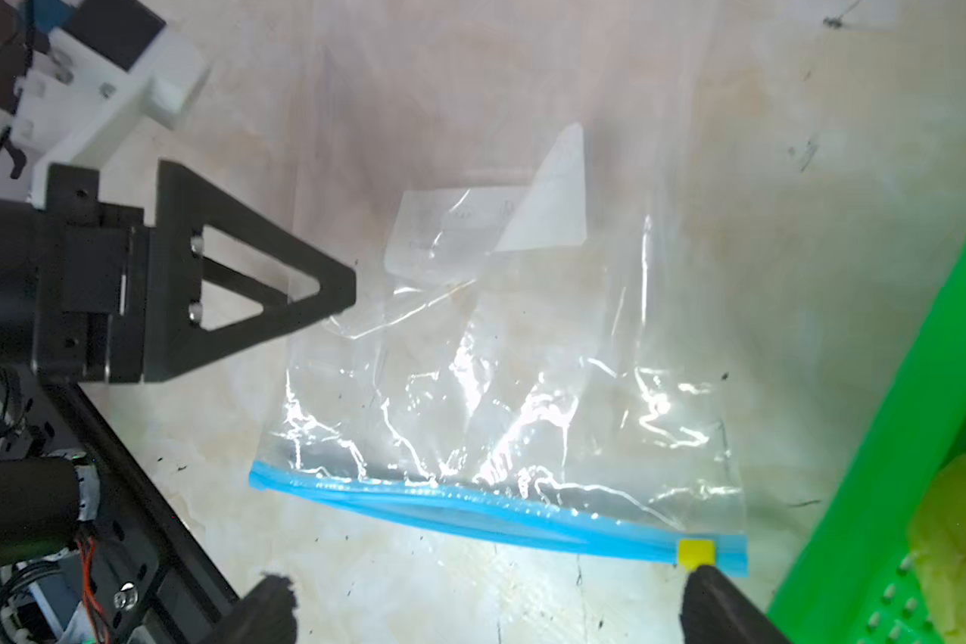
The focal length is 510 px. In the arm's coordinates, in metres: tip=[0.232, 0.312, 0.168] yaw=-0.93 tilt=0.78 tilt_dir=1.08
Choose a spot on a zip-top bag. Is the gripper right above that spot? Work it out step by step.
Zip-top bag: at (512, 362)
Spot straight below the gripper: (614, 493)
Error right in the image ~ -0.049 m
Error up in the image ~ 0.059 m
Image right, in the arm's axes = (cos(yaw), sin(yaw)) = (cos(-0.93), sin(-0.93)) = (0.598, -0.802)
Image up, in the arm's axes = (-sin(yaw), cos(yaw)) = (0.802, 0.598)
Move = error right * image right + error up * image up = -0.049 * (0.598, -0.802) + 0.059 * (0.802, 0.598) = (0.018, 0.075) m
New position = tip + move = (0.232, 0.312) + (0.018, 0.075) = (0.250, 0.387) m
Distance to move = sqrt(0.018**2 + 0.075**2) = 0.077 m
Lined up (within 0.02 m)? 0.077 >= 0.02, so no
